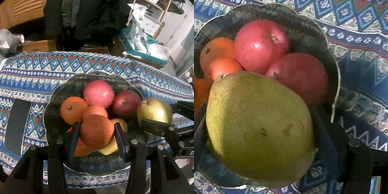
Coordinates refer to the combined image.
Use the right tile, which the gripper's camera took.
depth reading for the green-yellow pear at (259, 129) = 81 millimetres
measured distance the surface at (260, 158) to the green-yellow pear at (259, 129) = 16 millimetres
the surface at (355, 92) ↔ the surface at (217, 187) distance = 215 millimetres
the surface at (261, 114) or the surface at (207, 25) in front = the surface at (261, 114)
the surface at (273, 74) observed depth = 170 millimetres
distant one of the surface at (316, 8), the surface at (355, 92) = the surface at (316, 8)
